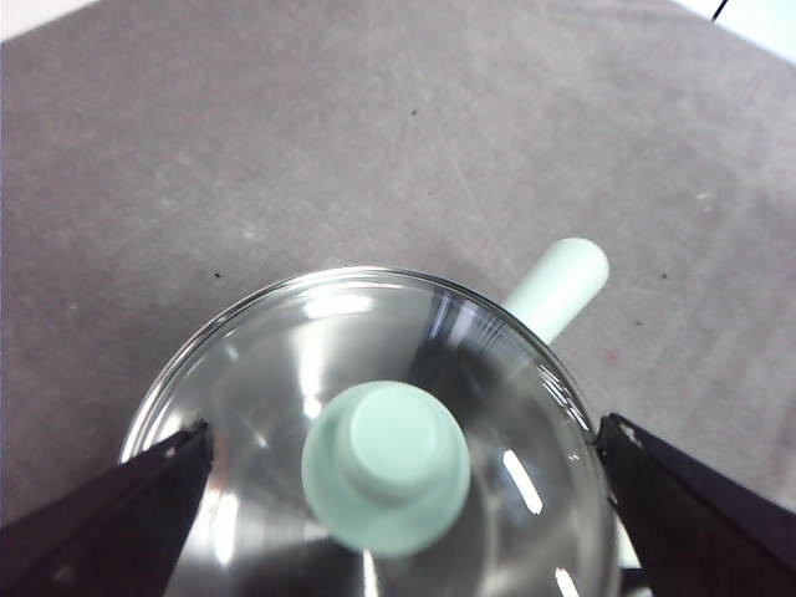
[INFO] fingertips to the knob at (387, 464) along approach axis: 0.02 meters.
[INFO] hand-cam up/down offset from the gripper's centerline to the knob at (387, 464): 0.02 meters down.
